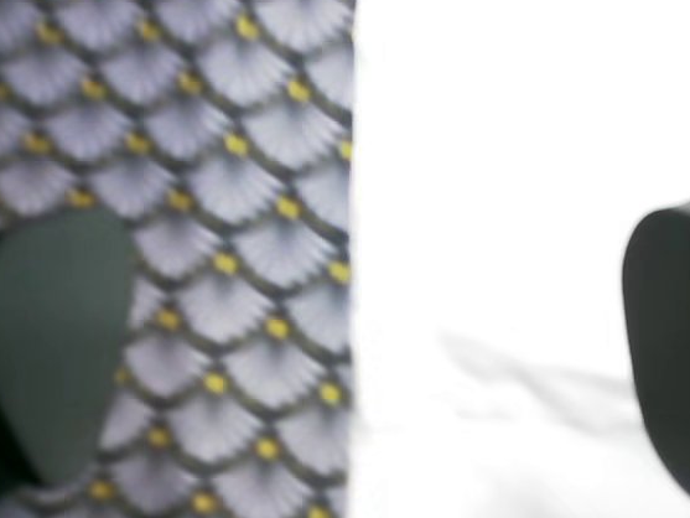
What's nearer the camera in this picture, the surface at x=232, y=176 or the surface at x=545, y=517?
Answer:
The surface at x=545, y=517.
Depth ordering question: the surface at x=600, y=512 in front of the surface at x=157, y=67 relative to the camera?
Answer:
Yes.
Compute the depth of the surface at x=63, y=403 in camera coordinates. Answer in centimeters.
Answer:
8.4 centimetres.
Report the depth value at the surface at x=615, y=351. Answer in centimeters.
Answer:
20.0 centimetres.
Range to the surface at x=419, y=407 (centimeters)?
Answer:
21.0 centimetres.
